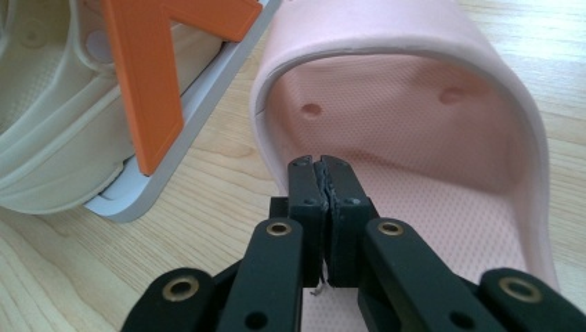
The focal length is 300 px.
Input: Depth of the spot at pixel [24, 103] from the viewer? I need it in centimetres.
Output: About 18.4 centimetres.
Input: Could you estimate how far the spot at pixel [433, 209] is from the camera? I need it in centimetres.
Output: Around 12.1 centimetres.
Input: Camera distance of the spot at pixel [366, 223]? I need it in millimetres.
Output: That's 79 millimetres.
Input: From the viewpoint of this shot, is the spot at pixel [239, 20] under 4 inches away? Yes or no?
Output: no
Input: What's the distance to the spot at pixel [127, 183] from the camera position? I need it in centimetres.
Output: The camera is 17.6 centimetres from the spot at pixel [127, 183].
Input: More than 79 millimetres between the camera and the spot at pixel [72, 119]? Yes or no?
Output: yes
